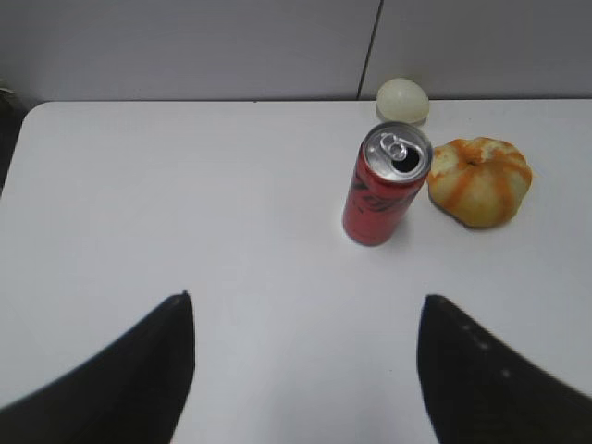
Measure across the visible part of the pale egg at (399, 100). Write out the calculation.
Real size ≈ 5.5 cm
Endpoints: (376, 100), (427, 100)
Size in pixels = 427 - 376 = 51 px
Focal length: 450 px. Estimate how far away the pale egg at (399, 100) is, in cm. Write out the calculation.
Depth = focal length · real size / size in pixels = 450 · 5.5 / 51 = 48.5 cm
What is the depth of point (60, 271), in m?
0.444
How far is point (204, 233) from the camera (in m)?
0.464
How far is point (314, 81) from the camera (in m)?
0.515
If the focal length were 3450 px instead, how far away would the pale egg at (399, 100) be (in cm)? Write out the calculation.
Depth = focal length · real size / size in pixels = 3450 · 5.5 / 51 = 372.1 cm
